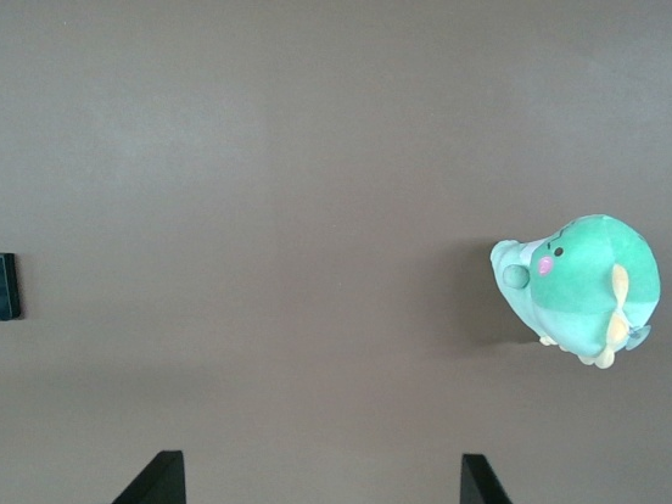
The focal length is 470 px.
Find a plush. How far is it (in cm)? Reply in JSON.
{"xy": [583, 285], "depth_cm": 38.8}
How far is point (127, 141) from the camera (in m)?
0.542
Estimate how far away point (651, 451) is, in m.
0.605
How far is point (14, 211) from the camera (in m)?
0.564
